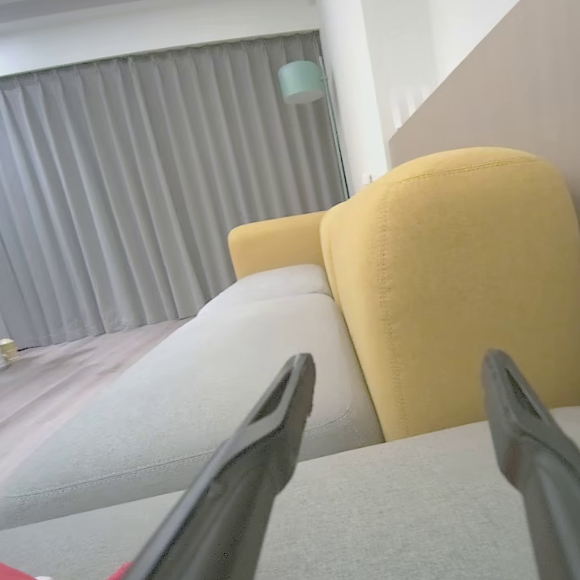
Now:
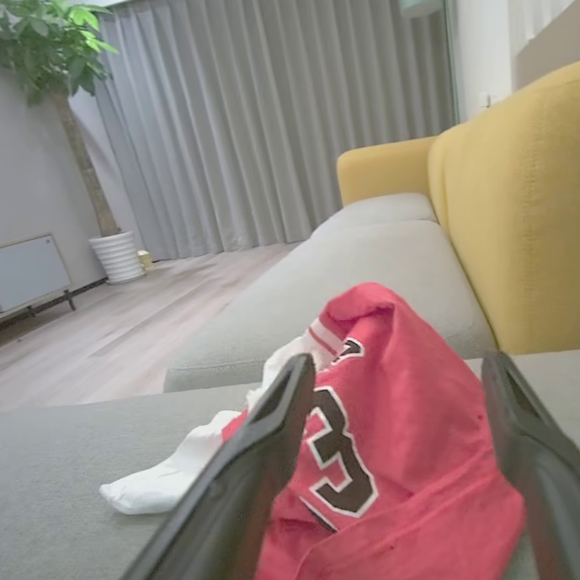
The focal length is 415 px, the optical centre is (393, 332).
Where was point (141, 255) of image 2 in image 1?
[4, 344]
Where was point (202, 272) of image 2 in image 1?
[77, 358]
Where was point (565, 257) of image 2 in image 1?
[424, 338]
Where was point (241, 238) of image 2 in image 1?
[125, 318]
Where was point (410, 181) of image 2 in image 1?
[305, 252]
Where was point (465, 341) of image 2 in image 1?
[341, 427]
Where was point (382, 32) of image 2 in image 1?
[269, 115]
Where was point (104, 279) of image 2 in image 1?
out of view
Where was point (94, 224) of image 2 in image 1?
out of view
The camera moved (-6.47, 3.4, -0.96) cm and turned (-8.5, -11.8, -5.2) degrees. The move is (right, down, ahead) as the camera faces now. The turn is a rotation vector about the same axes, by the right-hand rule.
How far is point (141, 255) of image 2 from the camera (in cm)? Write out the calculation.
Same point in image 1: (4, 344)
Lens distortion: too large to triangulate
Depth ~ 345.3 cm
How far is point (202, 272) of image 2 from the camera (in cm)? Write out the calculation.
Same point in image 1: (77, 358)
Lens distortion: small
Corrected for the turn = (77, 358) rotated by (8.5, 11.8, 5.2) degrees = (195, 275)
Shift in x = 195 - 202 = -7 px, too small to triangulate
Depth ~ 314.5 cm
